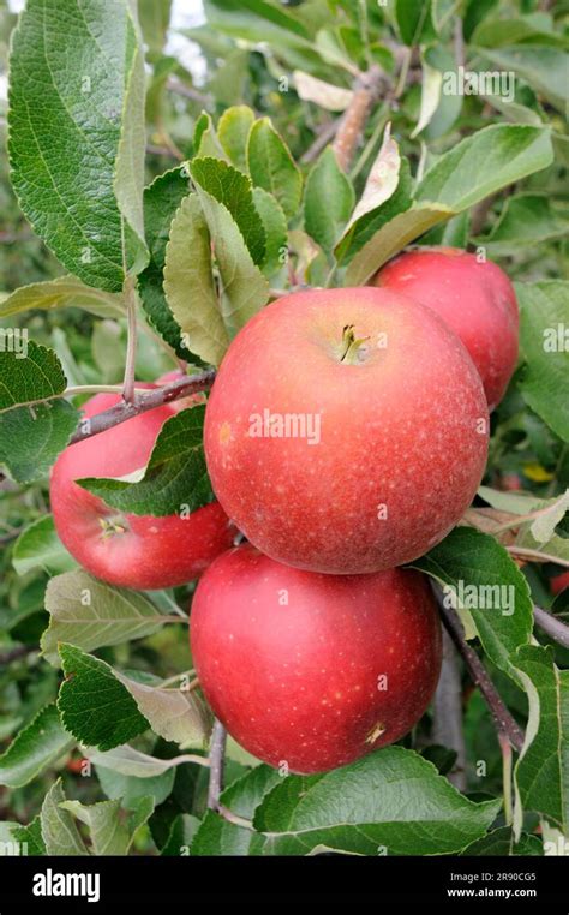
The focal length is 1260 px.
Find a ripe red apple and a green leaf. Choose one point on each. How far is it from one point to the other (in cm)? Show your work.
Ripe red apple: pixel (346, 429), depth ≈ 31.9 cm
Green leaf: pixel (373, 809), depth ≈ 37.7 cm
Gap across the image ≈ 11.3 cm
Depth gap = 37.7 - 31.9 = 5.8 cm
Total distance = √(gap across the image² + depth gap²) = √(11.3² + 5.8²) = 12.7 cm
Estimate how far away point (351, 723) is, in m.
0.37
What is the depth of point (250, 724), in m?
0.37
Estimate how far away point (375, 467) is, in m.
0.32
